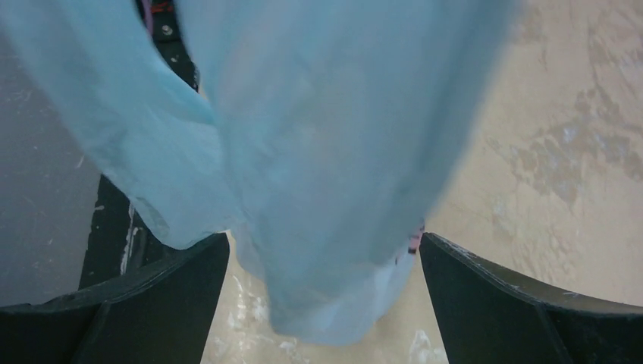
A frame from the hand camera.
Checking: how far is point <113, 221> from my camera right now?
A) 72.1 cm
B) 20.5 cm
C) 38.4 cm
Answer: C
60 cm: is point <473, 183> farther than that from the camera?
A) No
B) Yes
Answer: A
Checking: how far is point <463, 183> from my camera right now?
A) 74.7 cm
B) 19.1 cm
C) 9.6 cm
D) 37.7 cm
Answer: D
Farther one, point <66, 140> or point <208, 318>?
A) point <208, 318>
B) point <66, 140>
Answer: B
